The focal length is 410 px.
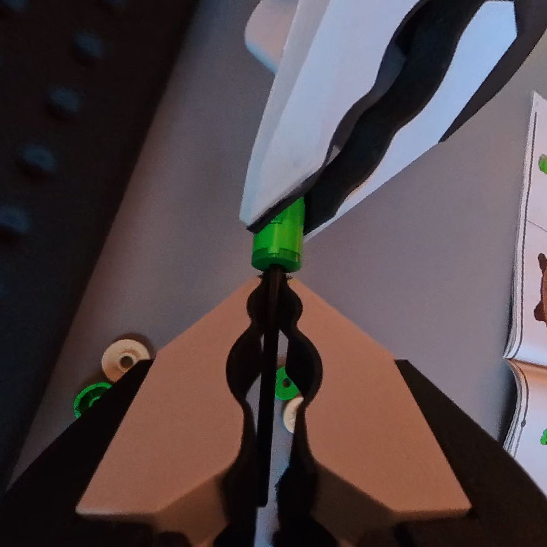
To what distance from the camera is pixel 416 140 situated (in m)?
0.139

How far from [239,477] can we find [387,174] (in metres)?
0.108

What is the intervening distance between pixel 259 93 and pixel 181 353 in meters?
0.146

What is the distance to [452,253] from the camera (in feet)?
0.833

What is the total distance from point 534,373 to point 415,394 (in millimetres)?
238

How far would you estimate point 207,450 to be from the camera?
7.1 centimetres

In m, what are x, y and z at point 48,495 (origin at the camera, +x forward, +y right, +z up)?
(0.064, -0.037, -0.037)

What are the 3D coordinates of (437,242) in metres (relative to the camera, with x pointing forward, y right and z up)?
(0.248, 0.099, 0.017)

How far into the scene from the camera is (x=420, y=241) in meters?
0.241

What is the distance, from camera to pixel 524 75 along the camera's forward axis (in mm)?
306

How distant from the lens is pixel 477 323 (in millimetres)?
259

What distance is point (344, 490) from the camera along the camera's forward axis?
0.064 m

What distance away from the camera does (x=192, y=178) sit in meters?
0.180

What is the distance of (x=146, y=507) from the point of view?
0.061 meters

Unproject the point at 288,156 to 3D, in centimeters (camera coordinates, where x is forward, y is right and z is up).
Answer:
(11.7, 0.4, 3.1)
